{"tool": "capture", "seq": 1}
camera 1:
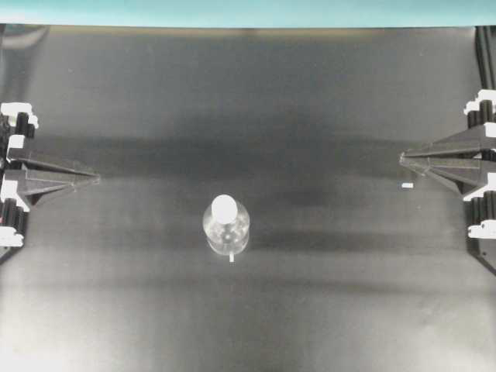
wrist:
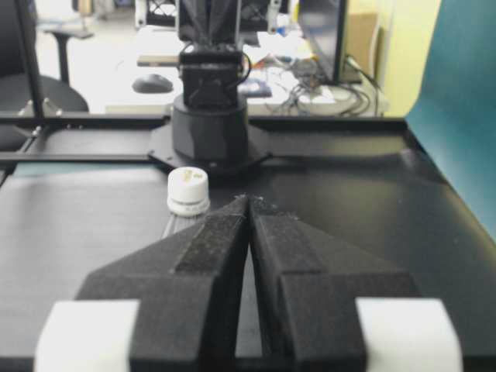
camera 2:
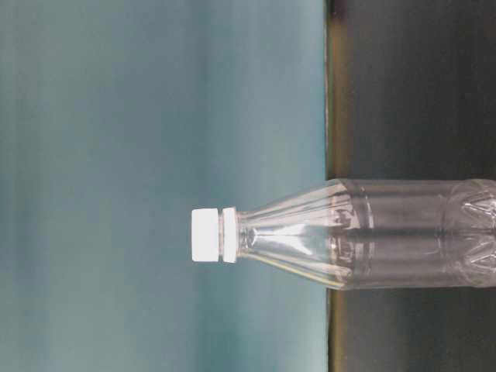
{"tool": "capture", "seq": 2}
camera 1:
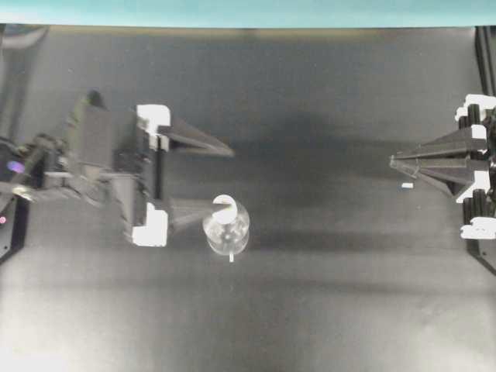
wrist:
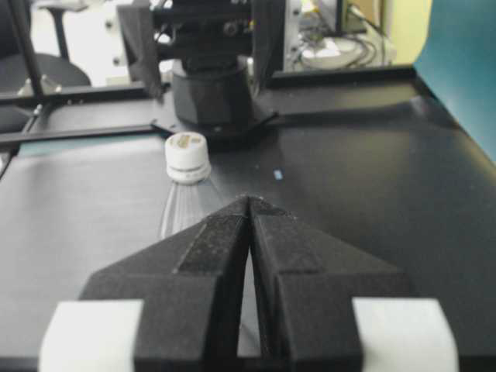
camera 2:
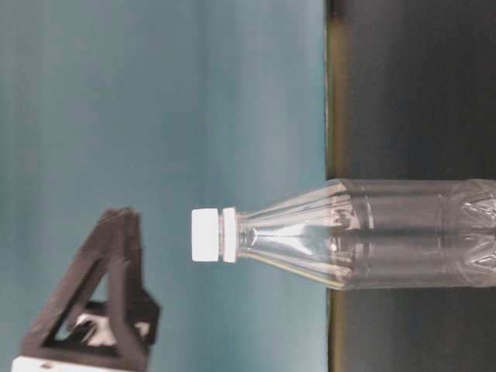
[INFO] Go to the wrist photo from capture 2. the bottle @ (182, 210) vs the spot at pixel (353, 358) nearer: the spot at pixel (353, 358)
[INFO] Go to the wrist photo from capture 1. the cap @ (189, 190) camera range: 37.5 cm
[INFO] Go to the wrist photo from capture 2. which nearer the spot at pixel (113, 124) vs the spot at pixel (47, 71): the spot at pixel (113, 124)
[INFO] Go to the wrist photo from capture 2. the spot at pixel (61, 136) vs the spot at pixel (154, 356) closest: the spot at pixel (154, 356)
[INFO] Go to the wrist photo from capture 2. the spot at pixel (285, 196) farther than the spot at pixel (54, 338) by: 59.4 cm
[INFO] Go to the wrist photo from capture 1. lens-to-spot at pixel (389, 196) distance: 78.8 cm
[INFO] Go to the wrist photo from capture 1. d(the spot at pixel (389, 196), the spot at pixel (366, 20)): 269.5 cm
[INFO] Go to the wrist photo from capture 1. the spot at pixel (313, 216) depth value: 73.1 cm
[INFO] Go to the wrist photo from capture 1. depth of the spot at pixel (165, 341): 7.8 cm
